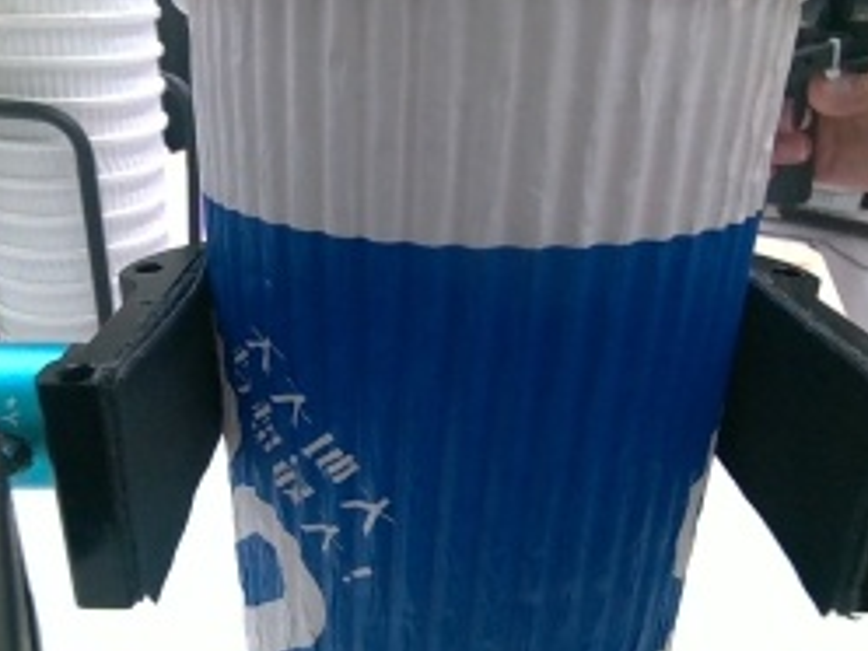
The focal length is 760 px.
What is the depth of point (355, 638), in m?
0.081
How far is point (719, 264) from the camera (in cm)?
7.4
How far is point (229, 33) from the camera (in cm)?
7.0
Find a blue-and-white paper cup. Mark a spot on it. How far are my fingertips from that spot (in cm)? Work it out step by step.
Where the fingertips would meet: pixel (453, 340), depth ≈ 11.4 cm
Blue-and-white paper cup: pixel (488, 71), depth ≈ 6.0 cm
Ahead = object depth − fingertip depth = 6.0 − 11.4 = -5.4 cm
Right of the fingertips ≈ -0.2 cm
Down from the fingertips ≈ -2.5 cm
Total distance = √(ahead² + right² + down²) = √((-5.4)² + (-0.2)² + (-2.5)²) = 6.0 cm
